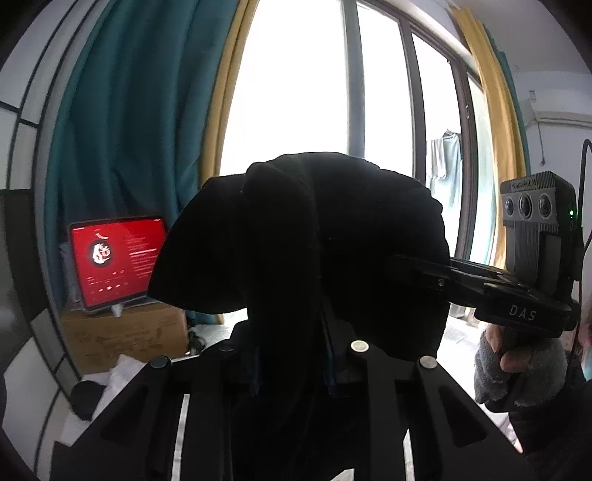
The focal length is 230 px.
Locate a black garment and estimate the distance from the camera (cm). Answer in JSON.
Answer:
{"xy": [296, 236], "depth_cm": 9.4}

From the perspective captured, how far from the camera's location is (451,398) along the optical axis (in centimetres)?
4.6

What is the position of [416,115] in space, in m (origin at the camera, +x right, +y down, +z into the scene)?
(0.502, -0.531, 0.728)

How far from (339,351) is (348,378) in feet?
0.042

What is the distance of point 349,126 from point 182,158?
54.2 centimetres

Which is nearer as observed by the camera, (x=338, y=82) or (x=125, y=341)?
(x=125, y=341)

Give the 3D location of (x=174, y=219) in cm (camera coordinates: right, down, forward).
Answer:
(-24.8, -5.5, 42.7)

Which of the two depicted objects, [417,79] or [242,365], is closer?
[242,365]

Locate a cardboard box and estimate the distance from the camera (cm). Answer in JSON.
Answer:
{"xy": [125, 340], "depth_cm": 31.6}

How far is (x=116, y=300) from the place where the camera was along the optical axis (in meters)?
0.314

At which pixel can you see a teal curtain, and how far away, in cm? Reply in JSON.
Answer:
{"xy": [129, 129], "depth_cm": 34.5}

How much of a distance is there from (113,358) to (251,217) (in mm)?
445

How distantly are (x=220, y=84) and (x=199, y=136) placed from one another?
0.120m

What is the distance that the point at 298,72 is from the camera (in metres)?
0.548

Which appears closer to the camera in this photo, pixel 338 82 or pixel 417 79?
pixel 338 82

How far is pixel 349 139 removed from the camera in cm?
67.6

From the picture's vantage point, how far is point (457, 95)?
927 mm

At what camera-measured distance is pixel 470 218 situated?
103.4cm

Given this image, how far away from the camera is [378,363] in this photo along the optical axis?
6.7cm

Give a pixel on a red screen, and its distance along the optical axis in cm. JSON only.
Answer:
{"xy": [118, 259], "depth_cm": 34.6}

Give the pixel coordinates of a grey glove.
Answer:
(542,372)

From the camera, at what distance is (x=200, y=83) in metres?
0.336
